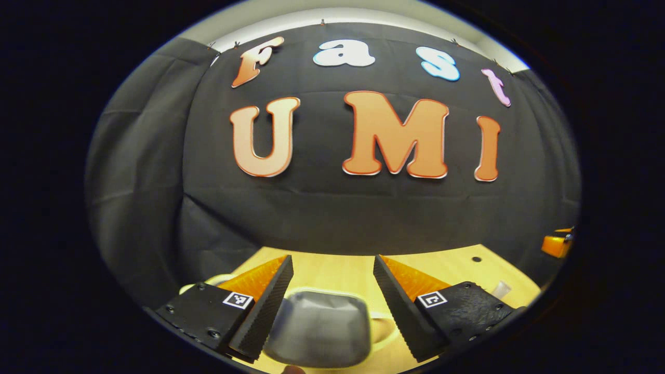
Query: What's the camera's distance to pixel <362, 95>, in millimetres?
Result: 474 mm from the camera.
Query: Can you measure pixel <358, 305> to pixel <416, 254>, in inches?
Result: About 15.4 in apart.
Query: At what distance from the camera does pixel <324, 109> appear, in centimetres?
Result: Roughly 50.4 cm from the viewpoint.
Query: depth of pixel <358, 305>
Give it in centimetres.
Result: It's about 36.5 cm away.
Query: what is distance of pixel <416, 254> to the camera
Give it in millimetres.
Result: I'd say 612 mm.
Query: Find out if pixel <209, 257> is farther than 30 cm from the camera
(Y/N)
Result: Y.
